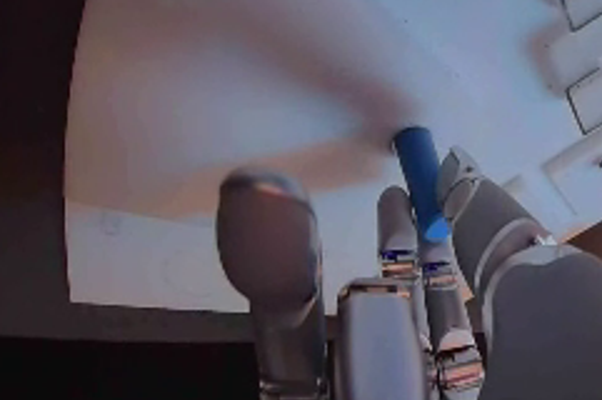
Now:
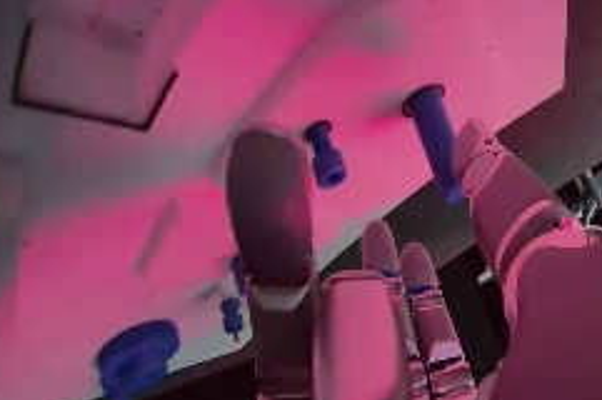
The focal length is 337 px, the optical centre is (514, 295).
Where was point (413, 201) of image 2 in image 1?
out of view
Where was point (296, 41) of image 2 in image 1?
out of view
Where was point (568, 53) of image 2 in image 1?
out of view
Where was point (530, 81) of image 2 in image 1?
out of view
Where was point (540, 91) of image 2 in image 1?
out of view
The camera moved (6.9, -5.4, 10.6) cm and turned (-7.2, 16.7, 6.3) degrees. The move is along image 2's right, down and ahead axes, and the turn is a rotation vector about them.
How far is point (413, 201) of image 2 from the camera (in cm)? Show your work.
In image 1: out of view, so can't triangulate
Estimated depth ≈ 28.1 cm
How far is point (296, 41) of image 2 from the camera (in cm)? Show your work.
In image 1: out of view, so can't triangulate
Estimated depth ≈ 8.1 cm
